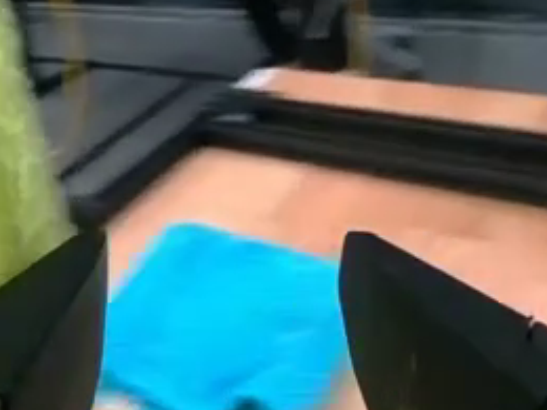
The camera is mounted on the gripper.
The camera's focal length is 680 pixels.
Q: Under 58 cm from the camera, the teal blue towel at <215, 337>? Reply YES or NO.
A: YES
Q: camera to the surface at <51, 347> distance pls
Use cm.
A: around 7.1 cm
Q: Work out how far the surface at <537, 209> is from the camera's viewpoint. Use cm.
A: around 48.5 cm
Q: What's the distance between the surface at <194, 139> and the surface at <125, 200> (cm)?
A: around 10.2 cm
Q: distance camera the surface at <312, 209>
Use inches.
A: around 19.8 in
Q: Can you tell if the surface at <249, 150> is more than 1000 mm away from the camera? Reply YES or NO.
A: NO
